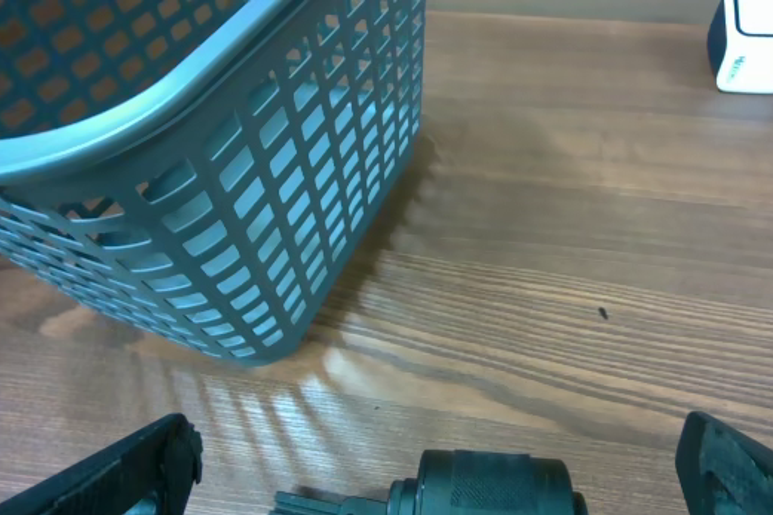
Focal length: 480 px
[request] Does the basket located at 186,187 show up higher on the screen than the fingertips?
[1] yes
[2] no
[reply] [1]
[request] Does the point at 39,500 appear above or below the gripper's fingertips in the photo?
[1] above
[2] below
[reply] [2]
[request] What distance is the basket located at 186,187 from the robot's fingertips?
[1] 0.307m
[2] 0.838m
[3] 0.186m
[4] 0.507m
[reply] [3]
